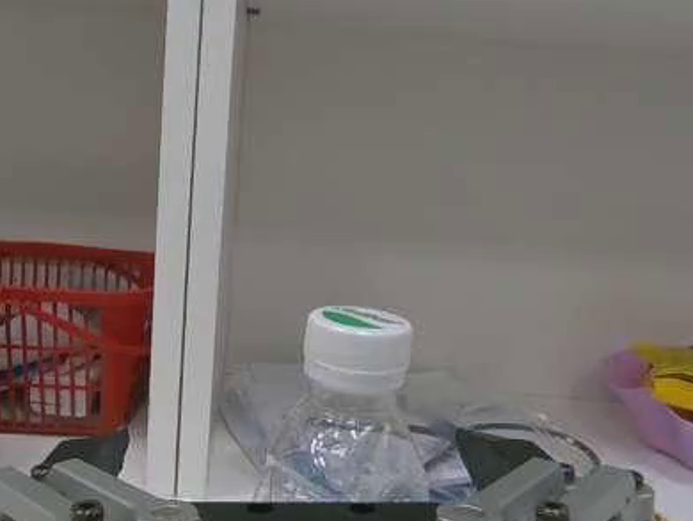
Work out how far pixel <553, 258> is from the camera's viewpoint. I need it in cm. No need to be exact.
approximately 68 centimetres
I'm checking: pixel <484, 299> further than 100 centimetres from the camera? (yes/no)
no
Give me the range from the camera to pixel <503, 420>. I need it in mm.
approximately 569 millimetres
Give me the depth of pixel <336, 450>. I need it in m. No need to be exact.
approximately 0.21 metres
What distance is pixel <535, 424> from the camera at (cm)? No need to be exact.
approximately 59 centimetres
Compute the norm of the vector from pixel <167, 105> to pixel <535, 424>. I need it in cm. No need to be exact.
approximately 40 centimetres
